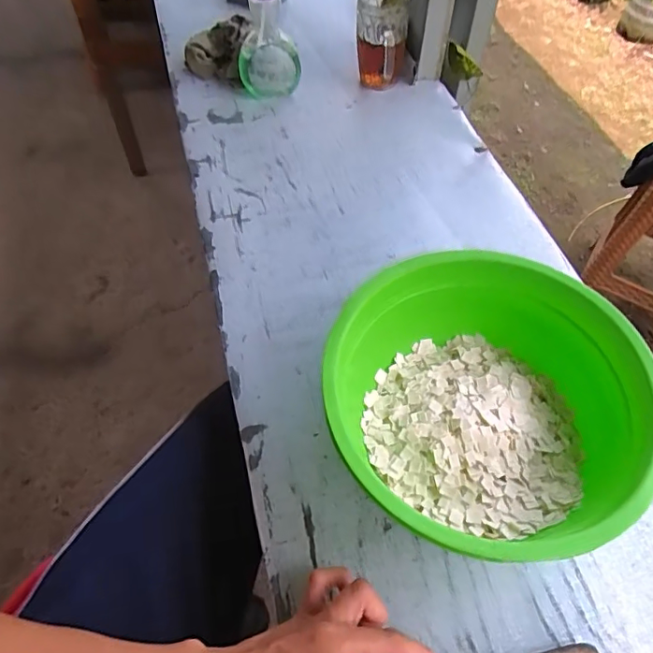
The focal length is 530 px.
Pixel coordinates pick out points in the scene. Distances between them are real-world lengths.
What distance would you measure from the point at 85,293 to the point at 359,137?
1.060 m

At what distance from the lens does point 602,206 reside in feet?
6.860

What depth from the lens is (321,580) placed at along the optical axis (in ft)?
1.270

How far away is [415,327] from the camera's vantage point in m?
0.513

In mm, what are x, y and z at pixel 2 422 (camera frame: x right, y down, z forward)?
(-734, 219, 1276)

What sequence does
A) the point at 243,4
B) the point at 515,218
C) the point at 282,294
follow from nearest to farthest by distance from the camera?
the point at 282,294
the point at 515,218
the point at 243,4

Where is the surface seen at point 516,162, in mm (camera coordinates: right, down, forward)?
(849, -730, 2326)

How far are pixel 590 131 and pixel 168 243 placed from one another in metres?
2.052

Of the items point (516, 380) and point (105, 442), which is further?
point (105, 442)

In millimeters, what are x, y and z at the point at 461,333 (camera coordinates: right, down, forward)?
(136, 7, 526)

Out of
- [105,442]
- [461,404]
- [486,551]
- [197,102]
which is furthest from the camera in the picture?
[105,442]

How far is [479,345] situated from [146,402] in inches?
41.91

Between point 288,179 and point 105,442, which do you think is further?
point 105,442

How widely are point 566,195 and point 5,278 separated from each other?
1988 millimetres

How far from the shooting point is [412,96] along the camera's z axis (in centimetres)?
85.5

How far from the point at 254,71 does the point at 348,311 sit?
0.528 meters

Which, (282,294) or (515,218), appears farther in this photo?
(515,218)

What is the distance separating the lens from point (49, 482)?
125.9cm

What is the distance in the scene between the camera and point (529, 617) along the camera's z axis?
1.310 feet

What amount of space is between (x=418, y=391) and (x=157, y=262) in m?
1.299

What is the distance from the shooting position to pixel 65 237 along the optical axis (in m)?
1.627

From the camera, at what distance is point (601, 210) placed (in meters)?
2.082

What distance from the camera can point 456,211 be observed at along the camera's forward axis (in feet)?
2.247
